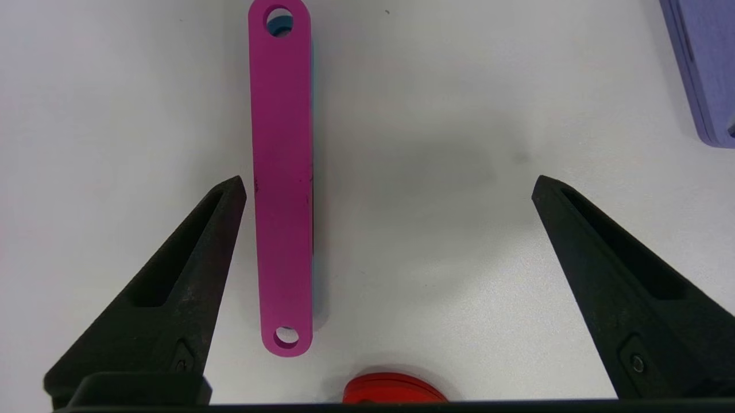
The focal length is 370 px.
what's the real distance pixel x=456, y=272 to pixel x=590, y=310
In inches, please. About 2.3 in
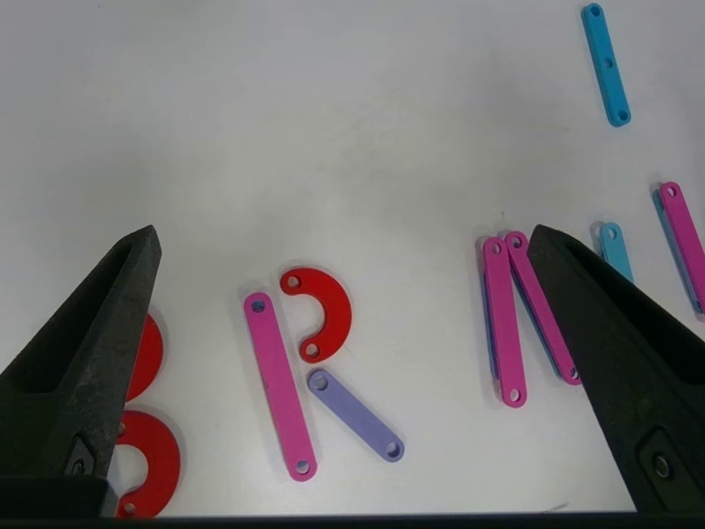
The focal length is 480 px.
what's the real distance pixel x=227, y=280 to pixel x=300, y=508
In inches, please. About 6.5 in
